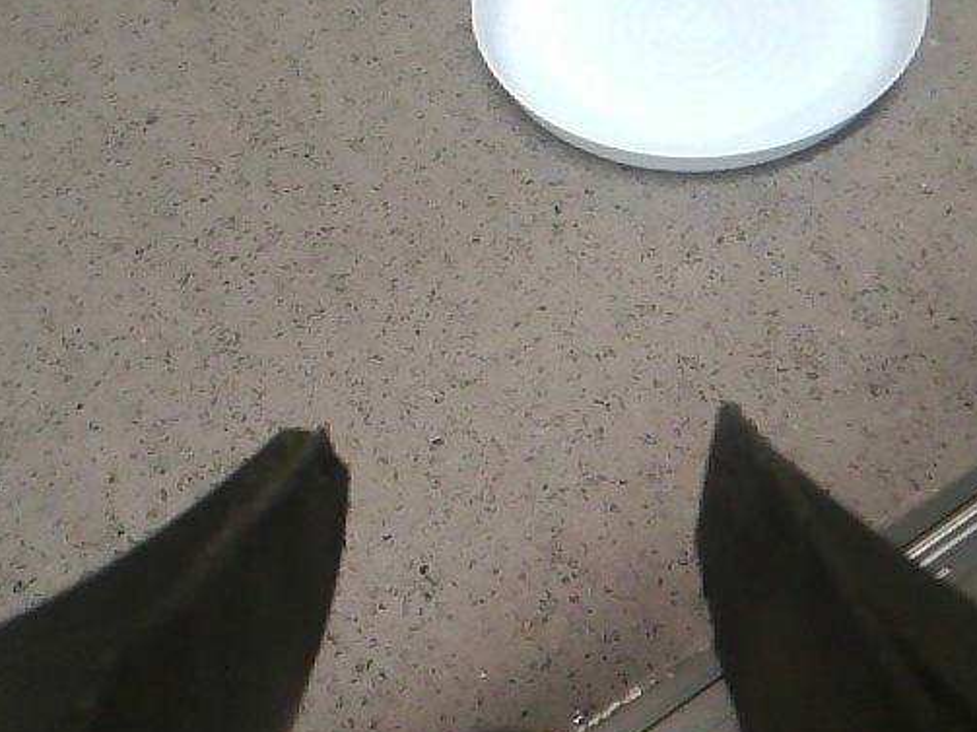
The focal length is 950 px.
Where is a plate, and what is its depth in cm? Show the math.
Position in the image: (700, 10)
Edge pixels: (472, 15), (927, 15)
Span in the image = 927 - 472 = 455 px
True span: about 18.1 cm
Distance = focal length * true span / span in the image = 950 * 18.1 / 455 = 37.8 cm
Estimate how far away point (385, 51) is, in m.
0.419
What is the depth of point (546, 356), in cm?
32.8
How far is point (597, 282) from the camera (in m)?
0.342
